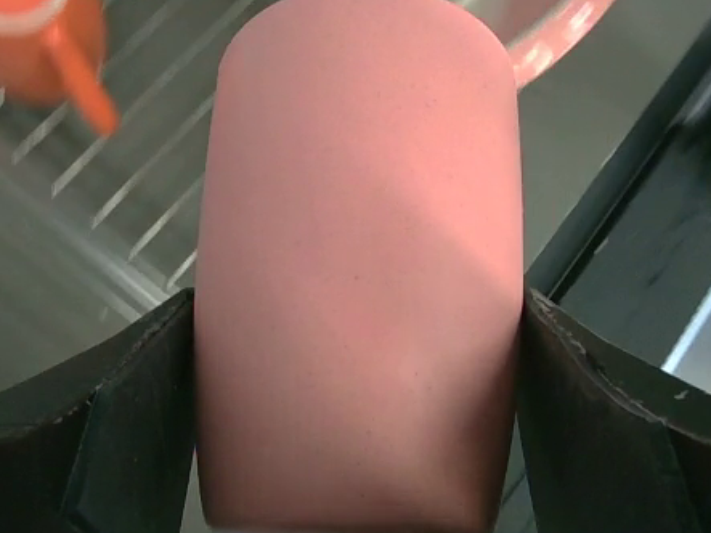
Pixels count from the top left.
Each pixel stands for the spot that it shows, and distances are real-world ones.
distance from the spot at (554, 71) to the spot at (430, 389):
0.48 metres
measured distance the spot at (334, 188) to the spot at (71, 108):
0.35 metres
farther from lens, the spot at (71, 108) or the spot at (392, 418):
the spot at (71, 108)
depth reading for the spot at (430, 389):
0.10 metres
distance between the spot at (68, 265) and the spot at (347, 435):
0.36 metres
